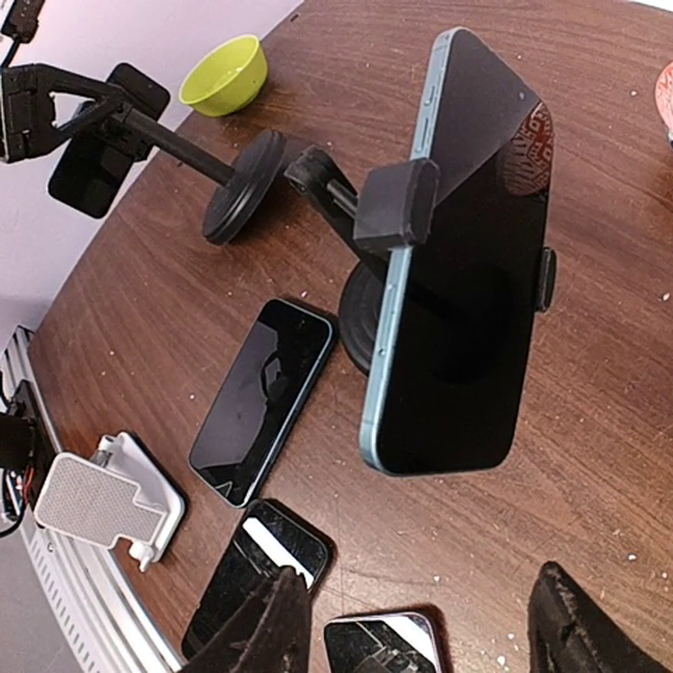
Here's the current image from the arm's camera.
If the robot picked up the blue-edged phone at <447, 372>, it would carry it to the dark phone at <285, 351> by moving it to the left in the frame.
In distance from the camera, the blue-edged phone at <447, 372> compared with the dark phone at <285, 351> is closer.
